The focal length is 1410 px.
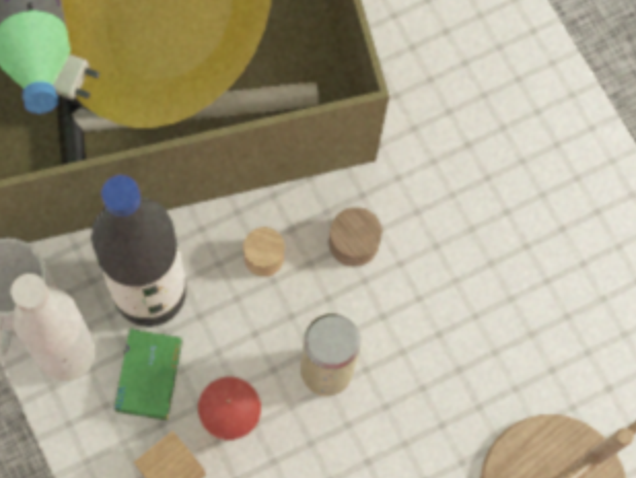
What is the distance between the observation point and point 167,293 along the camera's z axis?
52.68 inches

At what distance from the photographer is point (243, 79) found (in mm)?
1506

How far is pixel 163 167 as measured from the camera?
4.412ft

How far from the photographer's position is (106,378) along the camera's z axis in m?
1.405

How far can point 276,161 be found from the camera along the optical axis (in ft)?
4.623

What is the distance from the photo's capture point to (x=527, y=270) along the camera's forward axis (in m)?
1.455

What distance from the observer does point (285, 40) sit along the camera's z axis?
4.993ft

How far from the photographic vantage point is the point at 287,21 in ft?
5.015

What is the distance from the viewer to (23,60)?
1.301 metres
